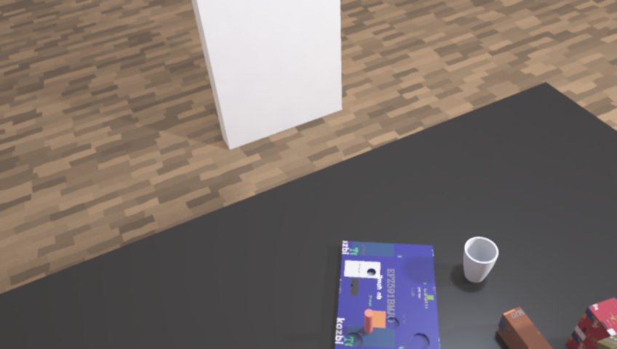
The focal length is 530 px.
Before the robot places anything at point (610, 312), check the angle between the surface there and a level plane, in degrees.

Approximately 0°

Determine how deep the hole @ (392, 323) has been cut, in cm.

Approximately 0.4 centimeters

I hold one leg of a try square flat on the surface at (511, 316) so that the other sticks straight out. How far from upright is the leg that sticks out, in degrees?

Approximately 1°

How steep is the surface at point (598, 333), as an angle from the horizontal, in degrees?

Approximately 90°

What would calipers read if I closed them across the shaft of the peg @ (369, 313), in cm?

Approximately 1.2 centimeters

